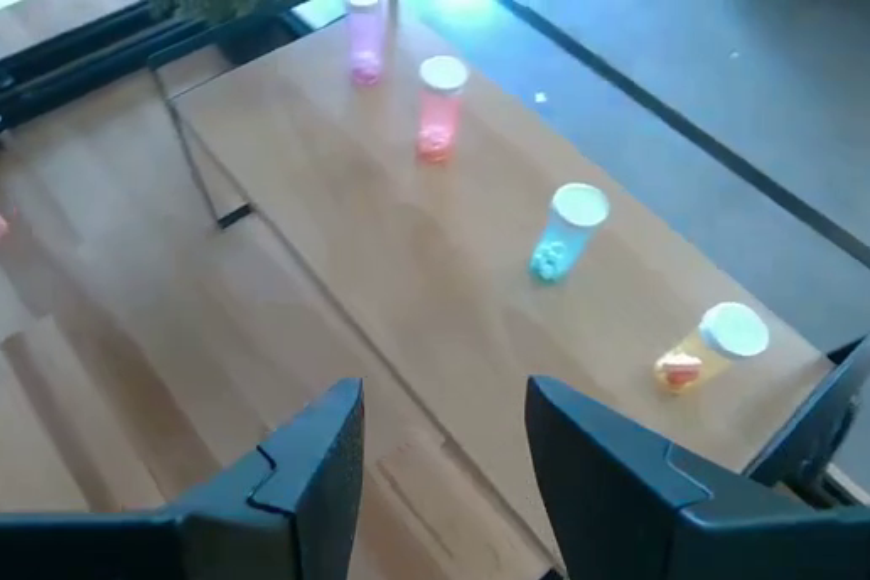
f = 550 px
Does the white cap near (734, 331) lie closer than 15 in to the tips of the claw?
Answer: Yes.
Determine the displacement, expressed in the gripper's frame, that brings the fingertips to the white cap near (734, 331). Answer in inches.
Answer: 5.4 right, 1.6 down and 5.0 forward
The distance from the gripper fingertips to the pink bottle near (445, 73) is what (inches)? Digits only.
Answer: 9.9
